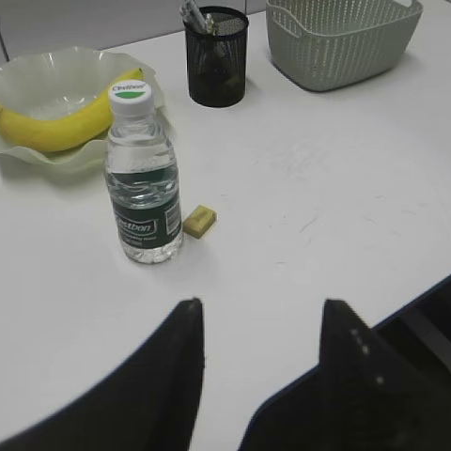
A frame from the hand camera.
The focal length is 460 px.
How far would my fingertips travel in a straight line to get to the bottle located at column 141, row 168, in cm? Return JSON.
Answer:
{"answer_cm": 25.8}
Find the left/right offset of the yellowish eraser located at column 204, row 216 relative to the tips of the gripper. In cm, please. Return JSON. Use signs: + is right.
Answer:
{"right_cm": -5.2}
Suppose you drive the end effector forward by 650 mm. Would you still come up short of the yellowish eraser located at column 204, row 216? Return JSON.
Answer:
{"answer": false}
